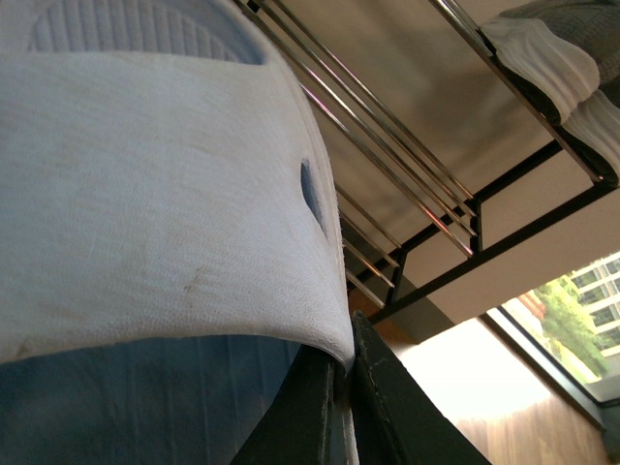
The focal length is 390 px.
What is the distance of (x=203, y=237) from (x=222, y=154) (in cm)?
1.7

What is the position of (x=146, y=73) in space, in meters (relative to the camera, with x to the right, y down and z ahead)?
(-0.031, -0.031, 0.073)

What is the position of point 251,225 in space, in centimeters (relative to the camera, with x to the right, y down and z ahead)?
(-1.1, -0.2, 7.0)

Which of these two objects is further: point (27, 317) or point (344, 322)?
point (344, 322)

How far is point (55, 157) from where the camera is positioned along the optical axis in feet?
0.21

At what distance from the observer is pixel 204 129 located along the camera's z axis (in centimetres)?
7.2

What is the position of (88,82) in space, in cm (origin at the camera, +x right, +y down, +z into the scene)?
(-4.0, -2.8, 6.9)

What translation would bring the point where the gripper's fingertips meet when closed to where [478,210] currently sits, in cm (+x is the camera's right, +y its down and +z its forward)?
(22.9, -6.0, 44.2)

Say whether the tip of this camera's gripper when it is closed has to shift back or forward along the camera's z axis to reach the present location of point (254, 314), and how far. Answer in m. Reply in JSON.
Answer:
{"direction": "back", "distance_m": 0.035}

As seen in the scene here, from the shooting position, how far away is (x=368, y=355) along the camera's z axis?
0.08 meters

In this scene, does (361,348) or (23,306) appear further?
(361,348)

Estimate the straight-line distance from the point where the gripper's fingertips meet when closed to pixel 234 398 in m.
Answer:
0.04

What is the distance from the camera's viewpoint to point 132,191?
0.208 ft

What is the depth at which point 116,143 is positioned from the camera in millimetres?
65

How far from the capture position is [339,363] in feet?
0.25

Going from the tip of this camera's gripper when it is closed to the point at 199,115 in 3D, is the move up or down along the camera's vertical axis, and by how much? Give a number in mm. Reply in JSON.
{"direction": "up", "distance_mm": 45}

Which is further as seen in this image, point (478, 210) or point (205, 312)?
point (478, 210)

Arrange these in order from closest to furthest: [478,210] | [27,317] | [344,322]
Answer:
[27,317]
[344,322]
[478,210]

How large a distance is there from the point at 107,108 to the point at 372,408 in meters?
0.07

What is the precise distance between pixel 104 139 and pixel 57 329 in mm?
32

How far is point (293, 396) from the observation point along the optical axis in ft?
0.22

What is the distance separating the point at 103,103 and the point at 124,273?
1.23 inches

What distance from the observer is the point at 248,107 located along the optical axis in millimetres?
82

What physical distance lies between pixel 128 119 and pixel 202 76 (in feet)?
0.06

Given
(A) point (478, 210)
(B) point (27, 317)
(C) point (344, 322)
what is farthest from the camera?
(A) point (478, 210)

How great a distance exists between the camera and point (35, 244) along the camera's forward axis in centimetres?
6.0

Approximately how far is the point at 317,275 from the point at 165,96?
45 mm
